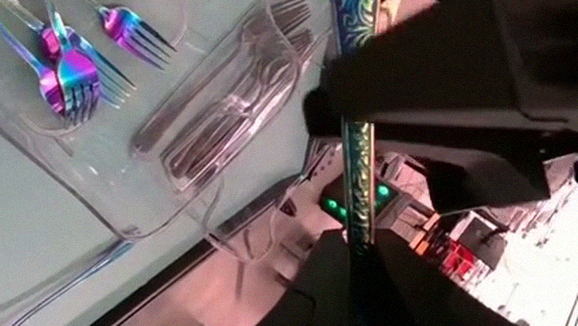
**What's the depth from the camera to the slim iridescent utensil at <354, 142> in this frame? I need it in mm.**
93 mm

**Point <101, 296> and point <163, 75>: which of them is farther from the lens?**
point <101, 296>

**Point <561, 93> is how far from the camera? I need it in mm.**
87 mm

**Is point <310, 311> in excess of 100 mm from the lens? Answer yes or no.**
no

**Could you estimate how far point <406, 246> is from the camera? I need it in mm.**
91 mm

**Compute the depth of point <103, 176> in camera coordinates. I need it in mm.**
383 mm

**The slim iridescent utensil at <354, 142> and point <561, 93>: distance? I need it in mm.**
43 mm

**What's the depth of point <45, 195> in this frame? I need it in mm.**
347 mm

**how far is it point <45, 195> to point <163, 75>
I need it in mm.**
130 mm

